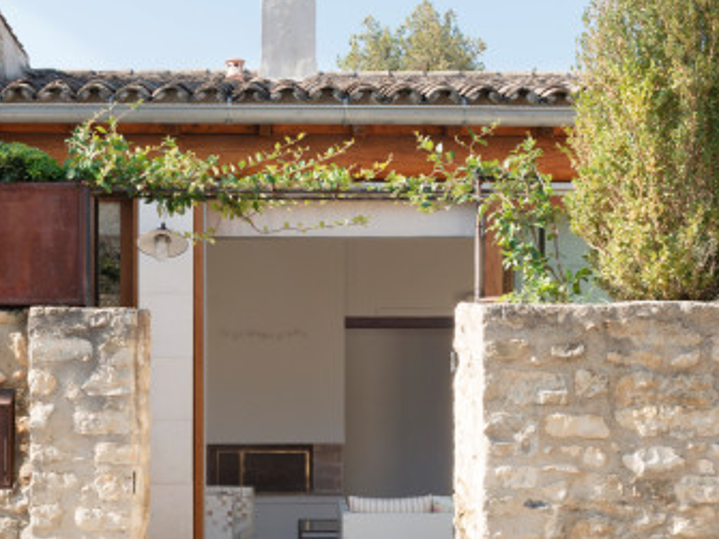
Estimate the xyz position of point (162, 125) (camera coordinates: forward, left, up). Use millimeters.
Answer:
(7153, 1399, 1014)

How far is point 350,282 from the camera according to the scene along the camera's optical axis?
37.7 ft

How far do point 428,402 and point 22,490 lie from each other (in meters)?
7.81

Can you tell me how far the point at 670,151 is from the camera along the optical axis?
14.2ft

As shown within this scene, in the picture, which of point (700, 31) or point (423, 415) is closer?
point (700, 31)

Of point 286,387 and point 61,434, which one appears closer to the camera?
point 61,434

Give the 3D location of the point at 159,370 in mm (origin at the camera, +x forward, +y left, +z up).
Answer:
(7073, 1410, -712)

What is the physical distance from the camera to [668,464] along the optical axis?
4.10m

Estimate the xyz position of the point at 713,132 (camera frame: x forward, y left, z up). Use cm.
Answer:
(437, -147, 57)

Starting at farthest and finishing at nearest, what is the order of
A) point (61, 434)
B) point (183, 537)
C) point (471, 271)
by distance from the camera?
point (471, 271) → point (183, 537) → point (61, 434)

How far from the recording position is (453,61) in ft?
79.8

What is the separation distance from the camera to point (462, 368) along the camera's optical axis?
451cm

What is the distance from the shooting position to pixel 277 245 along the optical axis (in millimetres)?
11070

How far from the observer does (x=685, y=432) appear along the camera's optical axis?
4119mm

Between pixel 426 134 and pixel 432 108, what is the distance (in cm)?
34

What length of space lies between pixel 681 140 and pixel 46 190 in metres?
2.77

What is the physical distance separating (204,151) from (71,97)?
38.8 inches

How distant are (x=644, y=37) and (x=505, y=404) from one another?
169 centimetres

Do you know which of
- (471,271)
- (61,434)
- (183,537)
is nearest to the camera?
(61,434)

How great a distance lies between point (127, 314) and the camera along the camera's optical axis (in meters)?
4.42

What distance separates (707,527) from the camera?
13.4 ft

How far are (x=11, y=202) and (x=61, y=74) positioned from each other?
5.74 meters

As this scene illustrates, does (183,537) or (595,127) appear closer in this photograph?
(595,127)
